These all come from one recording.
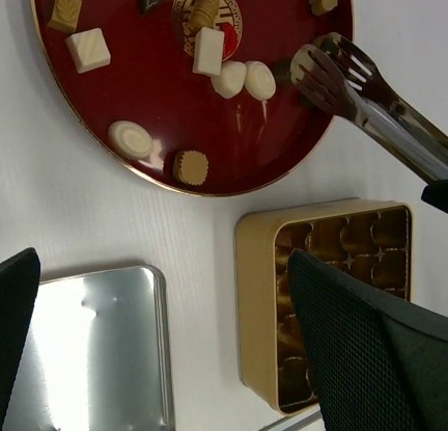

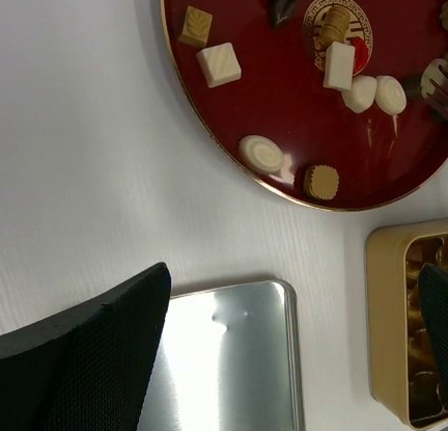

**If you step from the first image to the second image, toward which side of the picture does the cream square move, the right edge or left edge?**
right edge

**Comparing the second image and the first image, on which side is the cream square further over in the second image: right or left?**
right

